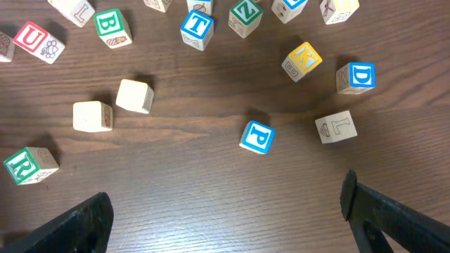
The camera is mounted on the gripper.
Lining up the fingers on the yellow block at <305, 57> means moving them 9.6 cm right and 3.3 cm up.
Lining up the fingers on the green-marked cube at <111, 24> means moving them 13.0 cm left and 6.8 cm up.
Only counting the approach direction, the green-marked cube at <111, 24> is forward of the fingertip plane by 21.4 cm.
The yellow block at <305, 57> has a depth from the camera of 26.7 cm.
